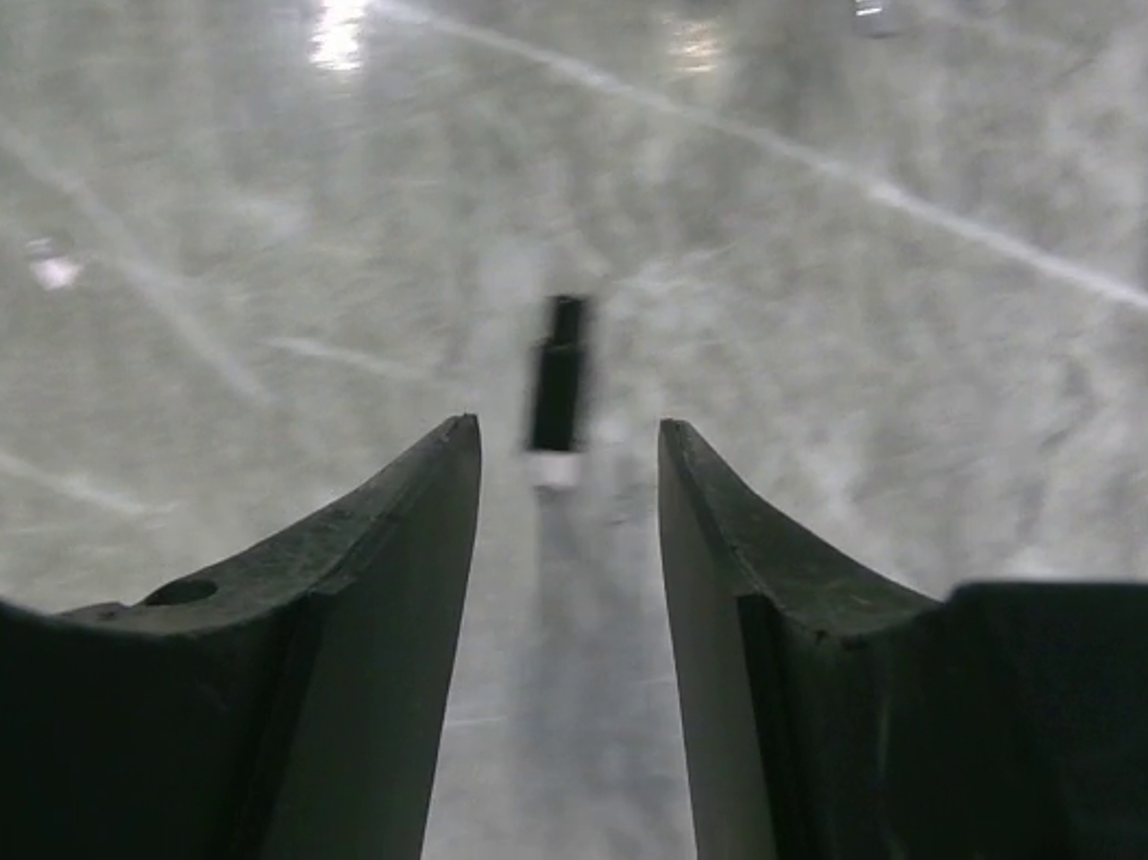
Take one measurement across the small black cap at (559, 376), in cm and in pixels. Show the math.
Physical size ≈ 4.4 cm
Opposite edges: (549, 486), (567, 295)
Size in pixels = √((567 - 549)² + (486 - 295)²) = 192 px
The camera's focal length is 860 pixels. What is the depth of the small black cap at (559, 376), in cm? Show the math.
Distance from the camera = focal length · physical size / size in pixels = 860 · 4.4 / 192 = 19.7 cm
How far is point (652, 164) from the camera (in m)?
0.188
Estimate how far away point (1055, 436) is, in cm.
19.7
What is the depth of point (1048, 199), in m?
0.190
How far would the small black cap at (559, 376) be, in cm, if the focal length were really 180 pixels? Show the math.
Distance from the camera = focal length · physical size / size in pixels = 180 · 4.4 / 192 = 4.1 cm
